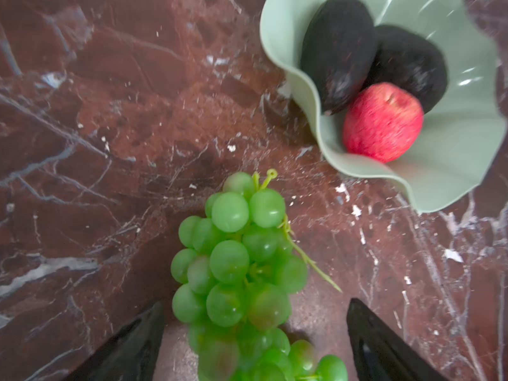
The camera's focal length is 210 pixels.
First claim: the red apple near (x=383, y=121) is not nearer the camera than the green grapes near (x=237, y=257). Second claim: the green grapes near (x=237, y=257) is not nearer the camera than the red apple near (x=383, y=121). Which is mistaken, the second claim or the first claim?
the second claim
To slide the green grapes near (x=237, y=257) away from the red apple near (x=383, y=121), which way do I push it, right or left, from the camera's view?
left
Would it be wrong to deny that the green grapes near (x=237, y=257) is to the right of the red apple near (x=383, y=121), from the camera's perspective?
no
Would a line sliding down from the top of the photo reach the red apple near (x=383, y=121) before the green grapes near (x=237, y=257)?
yes
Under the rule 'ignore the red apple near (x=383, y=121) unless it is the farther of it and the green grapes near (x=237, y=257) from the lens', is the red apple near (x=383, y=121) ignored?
no
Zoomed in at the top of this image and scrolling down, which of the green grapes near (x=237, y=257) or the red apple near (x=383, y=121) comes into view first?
the red apple
